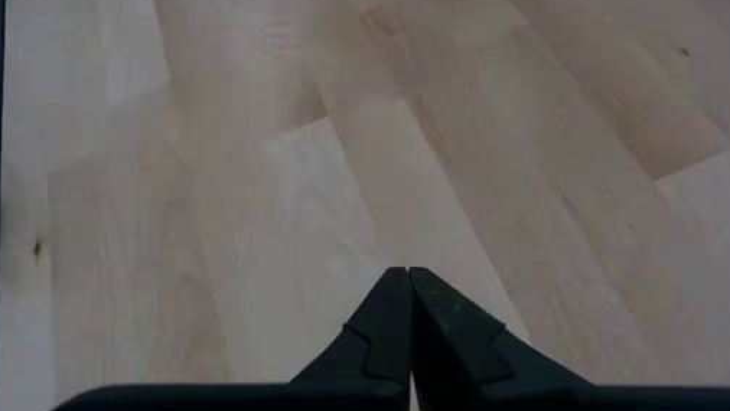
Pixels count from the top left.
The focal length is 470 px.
measured depth of the spot at column 492, row 367 ... 6 centimetres
direct distance the spot at column 44, row 274–the spot at column 243, row 191 ... 12 centimetres
the spot at column 357, row 221 / the spot at column 29, row 9 distance ... 33 centimetres
